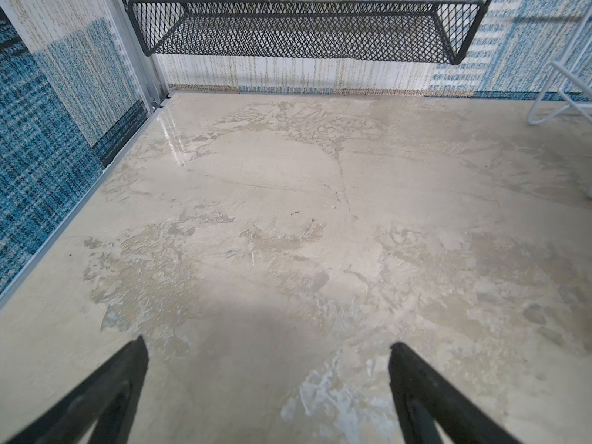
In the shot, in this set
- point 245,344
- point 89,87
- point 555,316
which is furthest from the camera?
point 89,87

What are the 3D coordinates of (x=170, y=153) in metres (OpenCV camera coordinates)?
(-0.152, -0.077, 0.280)

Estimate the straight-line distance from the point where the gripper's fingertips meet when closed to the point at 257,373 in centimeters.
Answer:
7.0

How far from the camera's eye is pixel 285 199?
24.0cm

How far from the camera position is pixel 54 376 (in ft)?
0.473

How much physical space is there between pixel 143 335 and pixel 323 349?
0.399 ft

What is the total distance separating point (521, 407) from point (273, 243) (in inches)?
6.70

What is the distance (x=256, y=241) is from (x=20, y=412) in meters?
0.178

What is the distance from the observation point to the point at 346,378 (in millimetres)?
154

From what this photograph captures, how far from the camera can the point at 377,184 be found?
0.842ft

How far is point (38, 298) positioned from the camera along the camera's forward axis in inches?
6.78

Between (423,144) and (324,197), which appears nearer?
(324,197)

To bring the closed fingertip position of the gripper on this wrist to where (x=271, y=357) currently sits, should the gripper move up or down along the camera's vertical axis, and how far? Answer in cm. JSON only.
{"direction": "down", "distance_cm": 3.1}

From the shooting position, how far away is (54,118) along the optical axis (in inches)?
9.98

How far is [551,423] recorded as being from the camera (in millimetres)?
152

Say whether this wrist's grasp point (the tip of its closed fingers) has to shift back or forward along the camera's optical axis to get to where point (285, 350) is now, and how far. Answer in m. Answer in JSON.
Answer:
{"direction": "forward", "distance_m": 0.067}

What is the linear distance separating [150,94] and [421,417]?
1.644ft

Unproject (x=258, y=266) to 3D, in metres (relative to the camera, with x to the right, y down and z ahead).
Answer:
(-0.031, 0.032, 0.196)

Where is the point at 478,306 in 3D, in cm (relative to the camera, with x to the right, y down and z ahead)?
(12.2, 5.3, 18.7)

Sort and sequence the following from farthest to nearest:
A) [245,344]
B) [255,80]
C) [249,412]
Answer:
1. [255,80]
2. [245,344]
3. [249,412]

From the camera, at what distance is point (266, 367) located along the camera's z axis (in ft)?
0.506

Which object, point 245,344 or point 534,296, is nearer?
point 245,344

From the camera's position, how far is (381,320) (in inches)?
6.94

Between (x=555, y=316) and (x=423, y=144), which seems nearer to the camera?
(x=555, y=316)

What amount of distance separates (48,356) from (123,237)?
9.3 cm

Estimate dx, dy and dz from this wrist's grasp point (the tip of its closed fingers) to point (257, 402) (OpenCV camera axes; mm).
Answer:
(-10, 49, 49)
